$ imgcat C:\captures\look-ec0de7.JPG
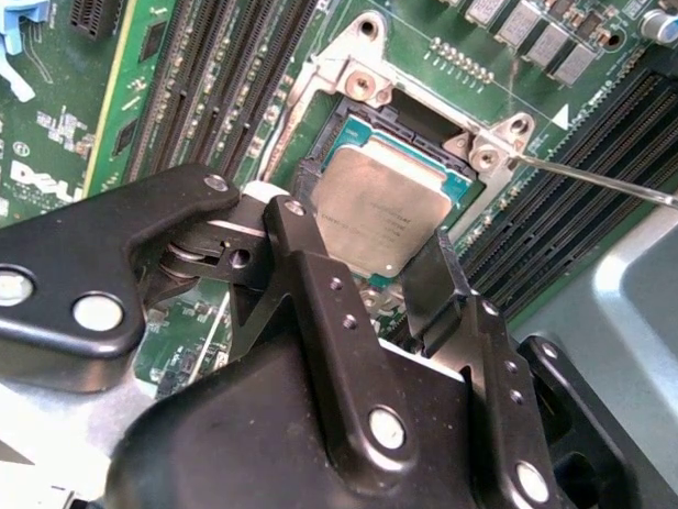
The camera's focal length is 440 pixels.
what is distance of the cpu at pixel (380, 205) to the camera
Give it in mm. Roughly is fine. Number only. 141
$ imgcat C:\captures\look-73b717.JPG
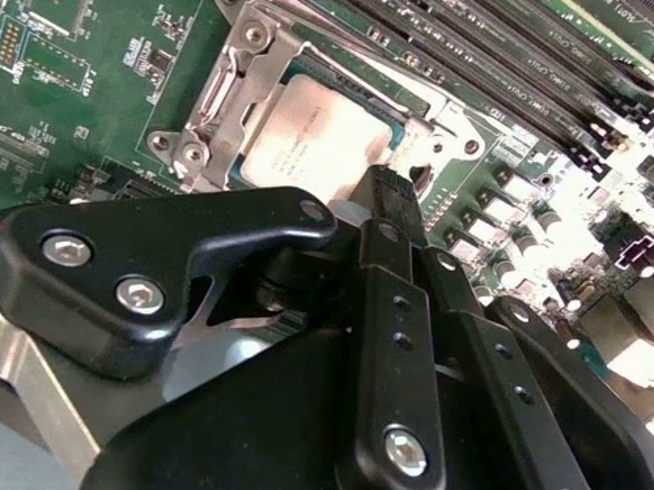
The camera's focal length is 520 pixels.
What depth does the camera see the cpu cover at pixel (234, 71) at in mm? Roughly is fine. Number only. 164
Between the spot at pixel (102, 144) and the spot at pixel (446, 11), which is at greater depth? spot at pixel (102, 144)
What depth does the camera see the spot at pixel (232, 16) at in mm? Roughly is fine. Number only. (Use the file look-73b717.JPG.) 158
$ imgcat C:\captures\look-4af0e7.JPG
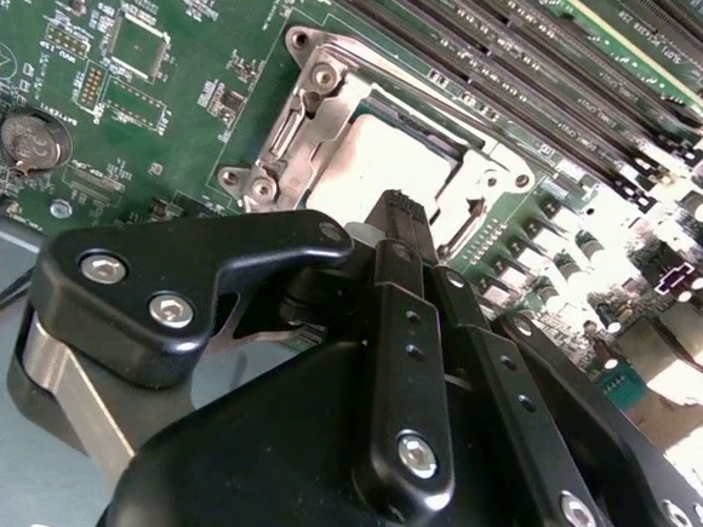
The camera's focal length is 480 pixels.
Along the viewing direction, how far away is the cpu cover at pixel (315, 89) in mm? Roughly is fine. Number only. 157
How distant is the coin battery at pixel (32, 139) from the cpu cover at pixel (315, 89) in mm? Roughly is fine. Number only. 102
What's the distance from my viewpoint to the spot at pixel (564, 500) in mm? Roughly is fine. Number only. 66
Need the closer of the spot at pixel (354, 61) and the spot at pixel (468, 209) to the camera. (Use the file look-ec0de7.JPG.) spot at pixel (354, 61)
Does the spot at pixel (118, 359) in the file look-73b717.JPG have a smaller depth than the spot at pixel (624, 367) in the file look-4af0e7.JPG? Yes.
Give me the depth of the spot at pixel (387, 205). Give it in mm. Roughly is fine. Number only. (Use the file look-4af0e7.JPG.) 153
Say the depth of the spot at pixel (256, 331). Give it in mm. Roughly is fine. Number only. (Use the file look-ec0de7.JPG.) 99
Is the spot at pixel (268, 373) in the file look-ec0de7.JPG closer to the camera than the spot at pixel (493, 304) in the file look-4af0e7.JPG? Yes.
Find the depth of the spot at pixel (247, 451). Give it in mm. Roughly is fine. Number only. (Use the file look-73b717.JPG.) 64
